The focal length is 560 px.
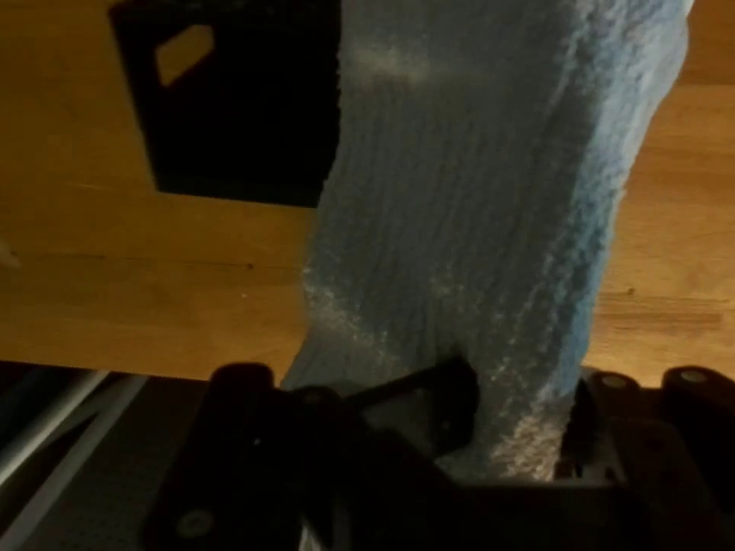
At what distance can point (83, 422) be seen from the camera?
1123mm

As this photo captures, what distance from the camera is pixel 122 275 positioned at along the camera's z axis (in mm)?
498

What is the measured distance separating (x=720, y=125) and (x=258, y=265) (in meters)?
0.334

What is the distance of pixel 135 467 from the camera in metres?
1.082

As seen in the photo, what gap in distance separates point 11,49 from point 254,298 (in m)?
0.247

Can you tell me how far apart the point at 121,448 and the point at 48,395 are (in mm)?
350

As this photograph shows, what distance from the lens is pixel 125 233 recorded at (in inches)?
18.34

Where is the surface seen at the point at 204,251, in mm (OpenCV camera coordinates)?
(-134, -20, 463)

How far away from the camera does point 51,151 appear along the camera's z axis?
16.82 inches

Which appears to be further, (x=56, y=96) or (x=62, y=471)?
(x=62, y=471)

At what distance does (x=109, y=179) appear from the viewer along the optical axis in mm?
435

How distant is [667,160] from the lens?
1.138ft

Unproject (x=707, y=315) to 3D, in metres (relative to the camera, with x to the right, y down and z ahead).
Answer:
(0.249, 0.030, 0.412)

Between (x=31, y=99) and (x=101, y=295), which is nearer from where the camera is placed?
(x=31, y=99)

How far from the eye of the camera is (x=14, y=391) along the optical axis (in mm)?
1244

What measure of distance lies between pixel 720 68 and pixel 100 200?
433 mm

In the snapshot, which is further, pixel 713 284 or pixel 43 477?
pixel 43 477
